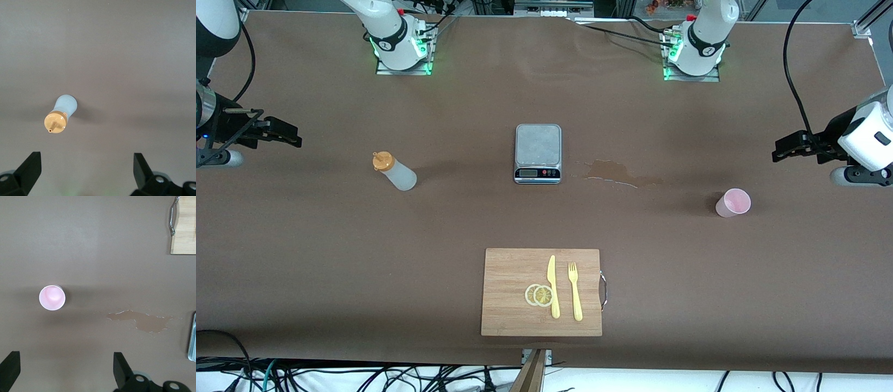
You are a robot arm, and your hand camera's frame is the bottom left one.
How much does the wrist need to advance for the fingertips to be even with the cup @ 52,298 in inches? Digits only.

15

What's the sideways correction so the jaws line up with the cup @ 52,298 in inches? Digits only. Positive means right.

-3

